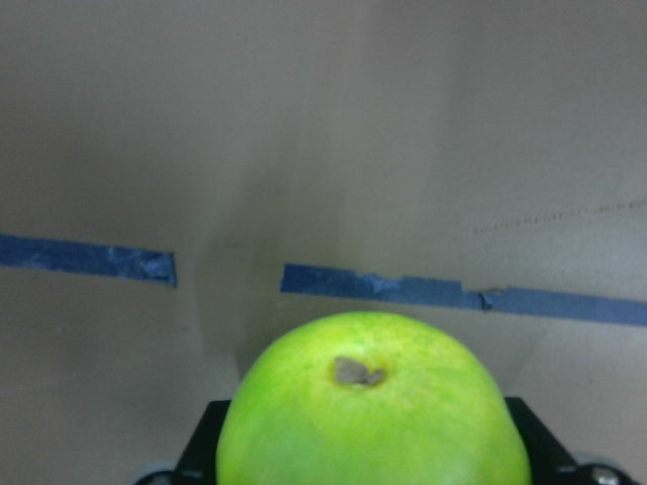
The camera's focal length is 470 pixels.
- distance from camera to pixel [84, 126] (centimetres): 13
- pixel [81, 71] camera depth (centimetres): 12
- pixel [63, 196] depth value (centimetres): 13
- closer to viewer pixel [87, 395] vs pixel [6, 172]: pixel [6, 172]
